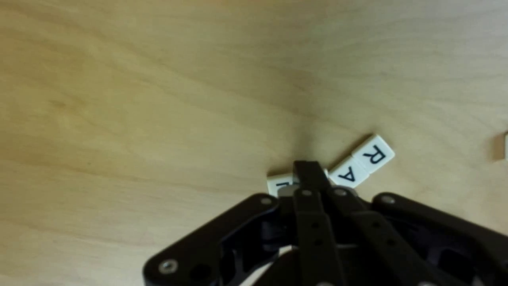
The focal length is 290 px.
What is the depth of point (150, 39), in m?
0.144
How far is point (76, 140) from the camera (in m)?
0.166
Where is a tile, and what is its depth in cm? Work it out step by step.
Pixel: (374, 153)
Endpoints: (361, 164), (386, 143)
Apparent size = sqrt((386 - 361)^2 + (164 - 143)^2) = 33 px
Real size: about 1.9 cm
Distance from the camera = focal length * real size / apparent size = 290 * 1.9 / 33 = 16.7 cm
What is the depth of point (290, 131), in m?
0.167
